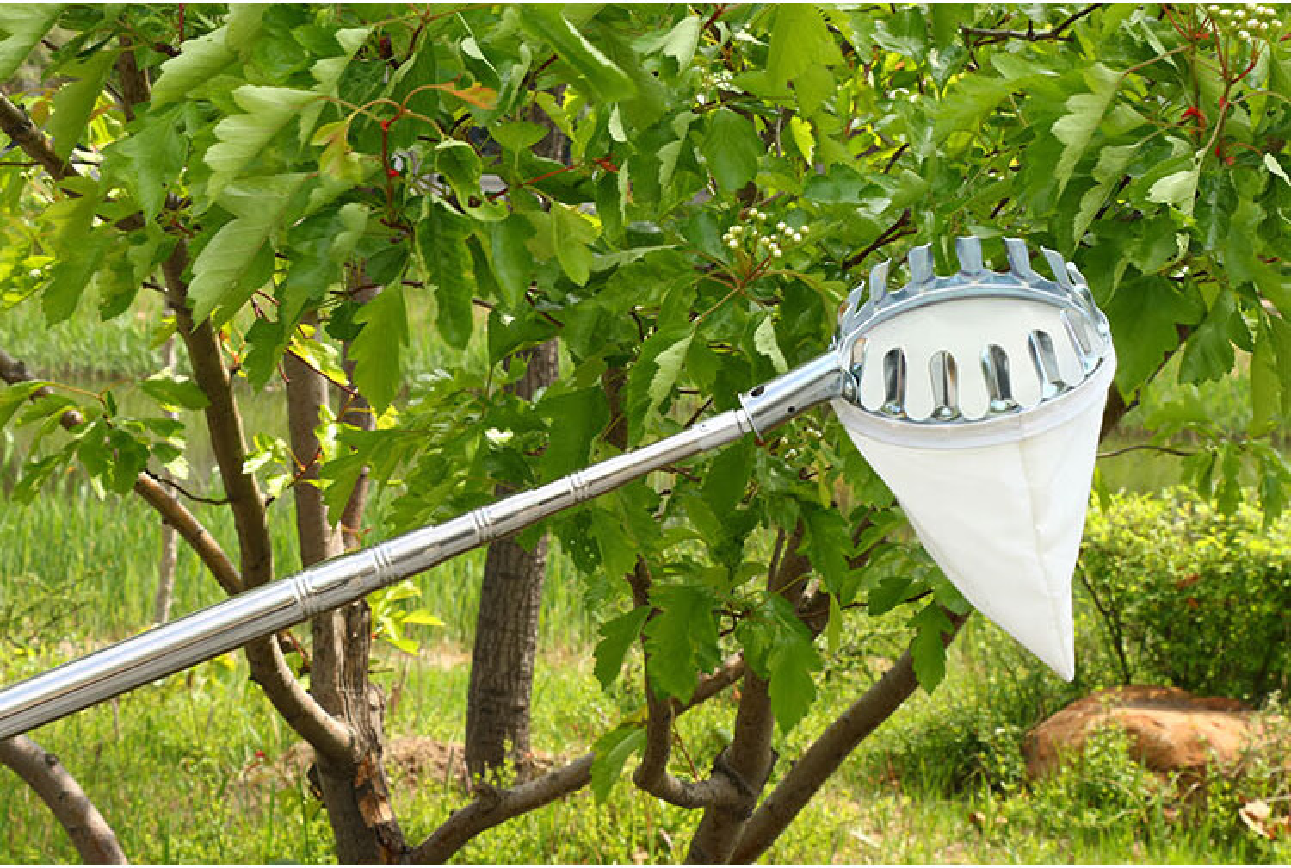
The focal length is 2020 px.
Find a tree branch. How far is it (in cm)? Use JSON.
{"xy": [546, 786], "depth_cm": 285.9}
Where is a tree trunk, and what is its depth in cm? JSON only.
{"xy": [508, 600], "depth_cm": 390.3}
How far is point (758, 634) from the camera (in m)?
2.219
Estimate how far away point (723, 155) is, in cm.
198.5
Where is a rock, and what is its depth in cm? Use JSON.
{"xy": [1148, 729], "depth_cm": 410.3}
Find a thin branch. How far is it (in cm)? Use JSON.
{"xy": [830, 753], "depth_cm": 271.9}
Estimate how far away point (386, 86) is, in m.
1.799
